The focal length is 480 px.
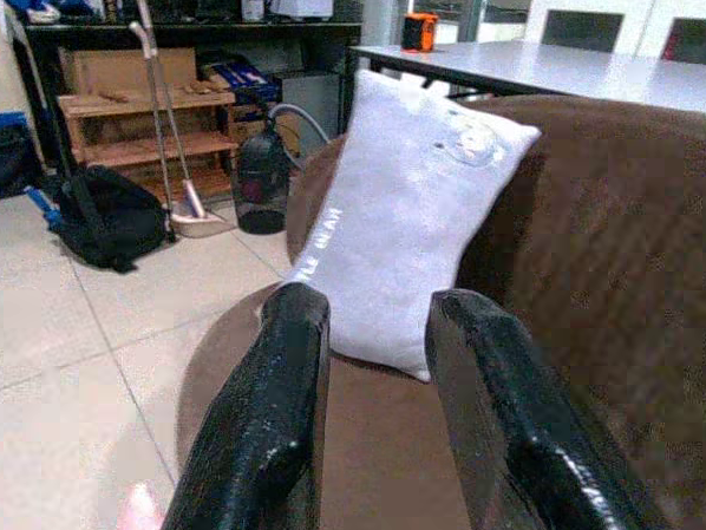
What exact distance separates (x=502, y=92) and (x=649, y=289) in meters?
0.494

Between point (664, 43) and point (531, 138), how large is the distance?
91.0cm

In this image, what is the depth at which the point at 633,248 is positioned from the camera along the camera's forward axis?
1.978ft

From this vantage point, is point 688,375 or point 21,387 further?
point 21,387

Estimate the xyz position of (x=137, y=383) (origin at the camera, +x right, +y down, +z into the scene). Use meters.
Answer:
(-0.514, 0.282, 1.126)

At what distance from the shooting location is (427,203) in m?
0.627

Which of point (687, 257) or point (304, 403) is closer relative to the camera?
point (304, 403)

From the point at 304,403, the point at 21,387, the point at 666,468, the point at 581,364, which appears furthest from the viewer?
the point at 21,387

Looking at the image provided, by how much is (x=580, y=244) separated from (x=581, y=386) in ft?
0.623

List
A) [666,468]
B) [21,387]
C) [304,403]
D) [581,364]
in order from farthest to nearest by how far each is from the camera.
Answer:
[21,387]
[581,364]
[666,468]
[304,403]

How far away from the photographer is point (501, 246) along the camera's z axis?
0.728m

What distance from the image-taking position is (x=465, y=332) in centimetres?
7.9

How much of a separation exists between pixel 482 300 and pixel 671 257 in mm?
594

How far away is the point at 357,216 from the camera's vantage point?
2.110 ft

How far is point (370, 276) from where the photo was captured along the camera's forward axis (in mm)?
623

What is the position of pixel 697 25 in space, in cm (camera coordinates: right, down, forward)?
(85.2, -59.4, 120.6)

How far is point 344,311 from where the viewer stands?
628mm

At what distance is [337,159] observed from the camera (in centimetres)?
78.7

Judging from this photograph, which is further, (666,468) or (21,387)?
(21,387)

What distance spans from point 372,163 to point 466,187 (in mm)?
130

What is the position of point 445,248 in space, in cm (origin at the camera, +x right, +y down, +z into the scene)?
(12.4, -2.2, 64.5)

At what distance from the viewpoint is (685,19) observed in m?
1.221

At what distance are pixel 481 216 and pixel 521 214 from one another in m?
0.080
